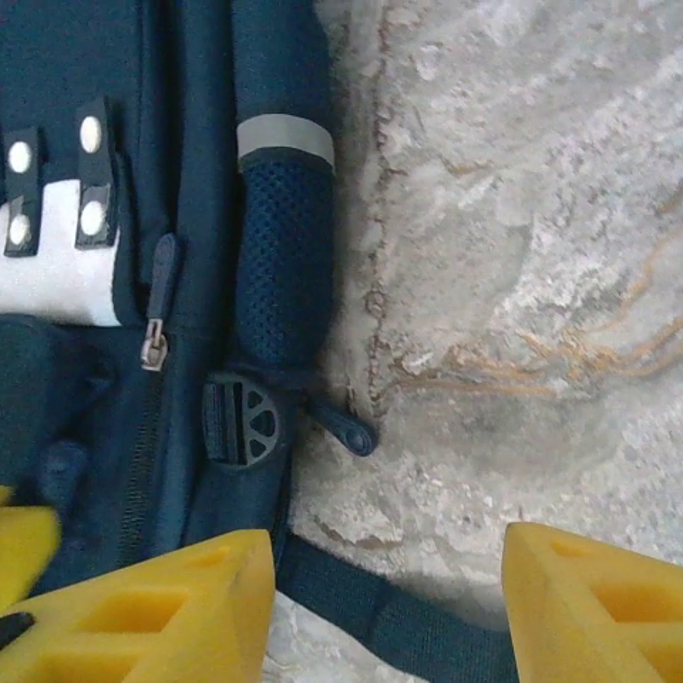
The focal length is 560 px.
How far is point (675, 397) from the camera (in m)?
0.15
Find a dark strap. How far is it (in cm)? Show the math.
Location: (396, 613)
Edges: (379, 657), (408, 593)
Apparent size = sqrt((408 - 379)**2 + (657 - 593)**2) = 70 px
True size ~ 2.5 cm
Distance = focal length * true size / apparent size = 560 * 2.5 / 70 = 20.0 cm
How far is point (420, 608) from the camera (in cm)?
18.4
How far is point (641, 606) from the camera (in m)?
0.07
